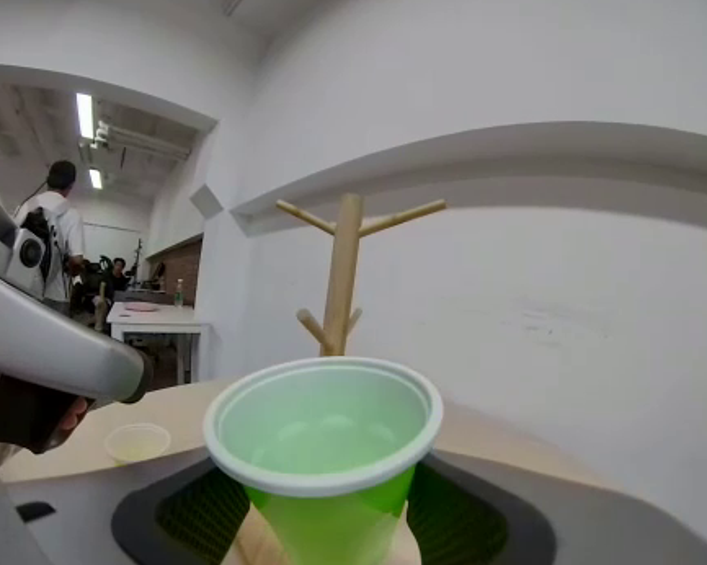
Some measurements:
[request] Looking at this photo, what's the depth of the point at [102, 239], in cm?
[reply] 347.6 cm
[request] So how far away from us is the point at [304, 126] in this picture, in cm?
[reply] 105.6 cm
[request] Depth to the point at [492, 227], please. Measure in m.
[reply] 0.665 m
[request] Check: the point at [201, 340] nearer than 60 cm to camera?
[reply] no
